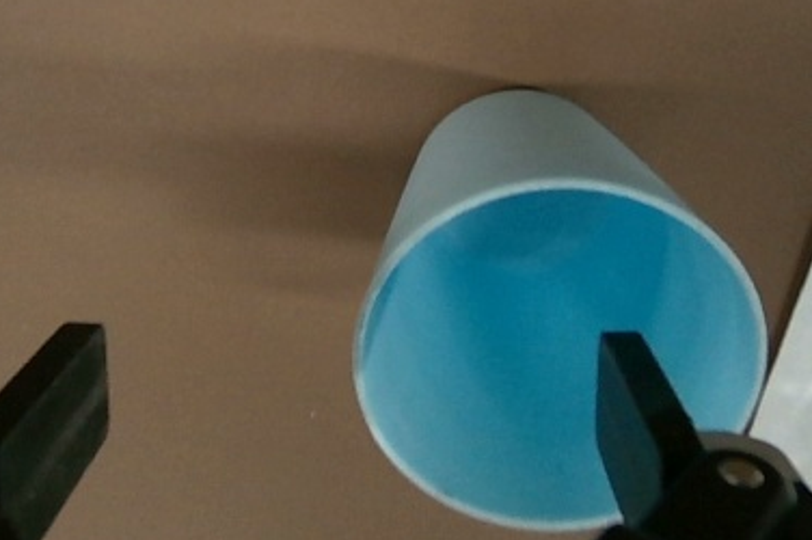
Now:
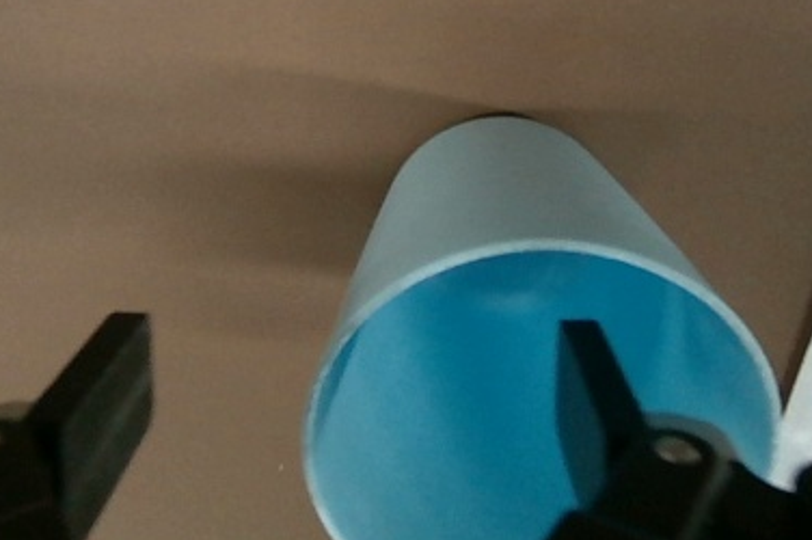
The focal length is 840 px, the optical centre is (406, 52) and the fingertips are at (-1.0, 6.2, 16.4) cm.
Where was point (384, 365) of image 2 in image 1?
[420, 309]
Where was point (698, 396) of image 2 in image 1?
[693, 337]
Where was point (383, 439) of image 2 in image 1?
[422, 374]
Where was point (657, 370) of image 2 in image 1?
[661, 313]
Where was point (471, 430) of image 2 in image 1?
[500, 370]
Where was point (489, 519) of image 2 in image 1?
[520, 444]
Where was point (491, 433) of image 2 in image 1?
[518, 372]
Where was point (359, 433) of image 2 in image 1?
[401, 368]
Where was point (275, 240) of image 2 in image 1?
[310, 201]
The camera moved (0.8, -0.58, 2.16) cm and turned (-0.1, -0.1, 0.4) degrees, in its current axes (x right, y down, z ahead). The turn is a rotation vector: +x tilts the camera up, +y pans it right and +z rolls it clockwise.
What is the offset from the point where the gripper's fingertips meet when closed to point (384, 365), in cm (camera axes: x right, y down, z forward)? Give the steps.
Same point in image 1: (420, 309)
Lens distortion: small
With the camera's turn undone = (420, 309) rotated by (0.1, 0.1, -0.4) degrees = (423, 307)
Shift in y = 307 - 365 = -58 px
Pixels from centre = 307 - 52 = 255 px
Depth = (focal length * move down - pixels from centre * move ahead) / shift = (840 * (-0.58) - 255 * 2.16) / (-58) = (-487.2 - 550.8) / (-58) = -1038 / (-58) = 17.9 cm
Right of the camera = (x - centre x) * depth / focal length = (384 - 406) * 17.9 / 840 = -0.5 cm
Down from the camera = (y - centre y) * depth / focal length = (365 - 52) * 17.9 / 840 = 6.7 cm
From the fingertips = (right, down, depth) - fingertips = (-0.5, 6.7, 17.9) - (-1.0, 6.2, 16.4) = (0.5, 0.5, 1.5) cm
If I closed now, would that point be between the fingertips? maybe
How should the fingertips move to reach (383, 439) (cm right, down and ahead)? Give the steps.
Same point in image 1: (422, 374)
Lens distortion: small
With the camera's turn undone = (422, 374) rotated by (0.1, 0.1, -0.4) degrees = (426, 372)
Shift in y = 372 - 439 = -67 px
Pixels from centre = 372 - 52 = 320 px
Depth = (focal length * move down - pixels from centre * move ahead) / shift = (840 * (-0.58) - 320 * 2.16) / (-67) = (-487.2 - 691.2) / (-67) = -1178.4 / (-67) = 17.6 cm
Right of the camera = (x - centre x) * depth / focal length = (383 - 406) * 17.6 / 840 = -0.5 cm
Down from the camera = (y - centre y) * depth / focal length = (439 - 52) * 17.6 / 840 = 8.1 cm
From the fingertips = (right, down, depth) - fingertips = (-0.5, 8.1, 17.6) - (-1.0, 6.2, 16.4) = (0.5, 1.9, 1.2) cm
If I closed now, would that point be between the fingertips? no
